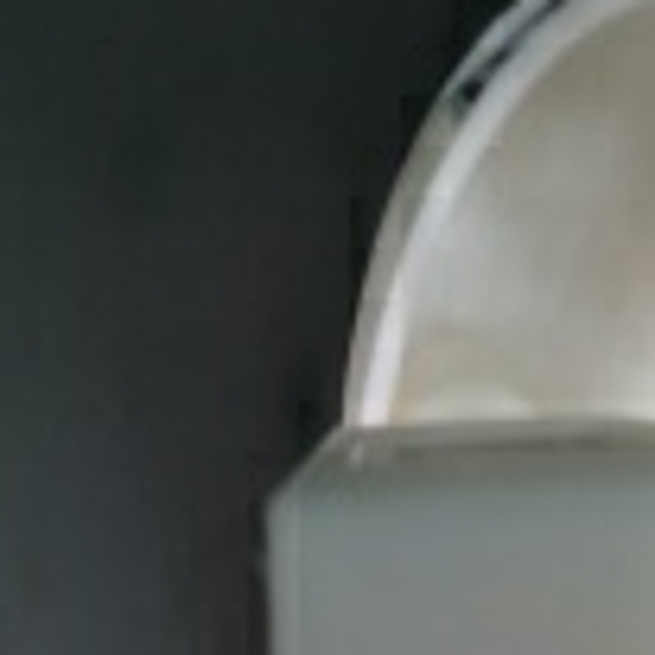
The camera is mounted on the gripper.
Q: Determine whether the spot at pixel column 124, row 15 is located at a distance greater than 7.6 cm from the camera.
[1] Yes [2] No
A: 1
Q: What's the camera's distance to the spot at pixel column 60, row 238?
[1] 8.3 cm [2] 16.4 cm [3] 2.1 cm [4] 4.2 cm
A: 2
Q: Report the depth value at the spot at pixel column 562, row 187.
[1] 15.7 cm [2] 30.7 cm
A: 1
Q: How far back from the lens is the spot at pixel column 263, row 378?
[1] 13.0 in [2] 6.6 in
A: 2
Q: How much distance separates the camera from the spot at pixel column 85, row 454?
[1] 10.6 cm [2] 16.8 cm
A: 2
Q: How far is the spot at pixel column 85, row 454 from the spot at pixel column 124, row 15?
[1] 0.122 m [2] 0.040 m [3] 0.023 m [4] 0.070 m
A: 2
